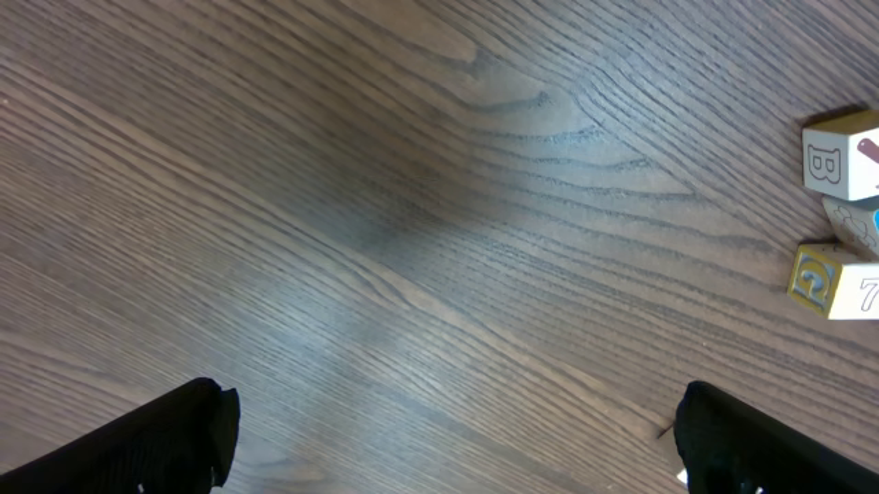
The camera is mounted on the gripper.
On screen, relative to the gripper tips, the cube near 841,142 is higher.
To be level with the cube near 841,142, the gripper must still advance 12.3 cm.
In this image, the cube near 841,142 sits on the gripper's right.
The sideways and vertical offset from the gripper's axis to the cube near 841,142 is 17.4 cm right and 2.9 cm up.
